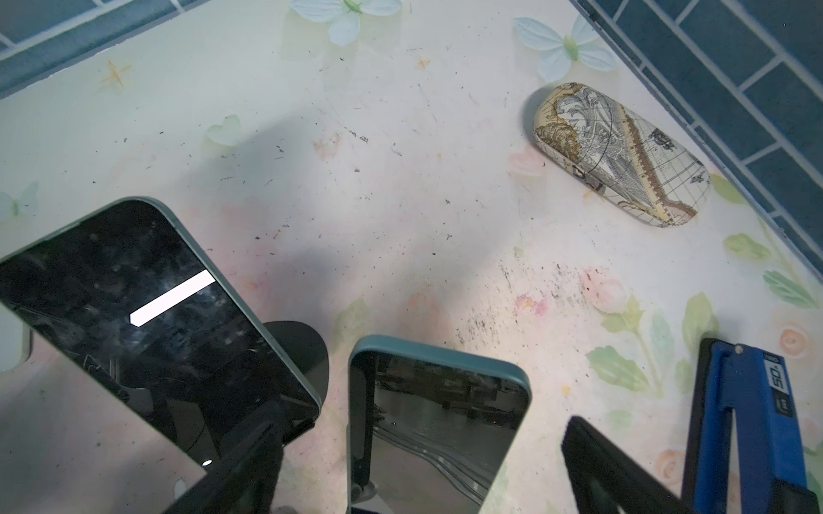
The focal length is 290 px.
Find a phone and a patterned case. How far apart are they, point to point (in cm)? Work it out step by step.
Phone: at (441, 402), depth ≈ 11.6 cm
Patterned case: at (601, 141), depth ≈ 25.0 cm
Difference across the image ≈ 21.3 cm
Depth difference = 25.0 − 11.6 = 13.4 cm
Straight-line distance = √(difference across the image² + depth difference²) = √(21.3² + 13.4²) = 25.2 cm
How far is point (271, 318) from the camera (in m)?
0.249
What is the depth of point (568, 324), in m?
0.251
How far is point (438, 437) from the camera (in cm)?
12.7
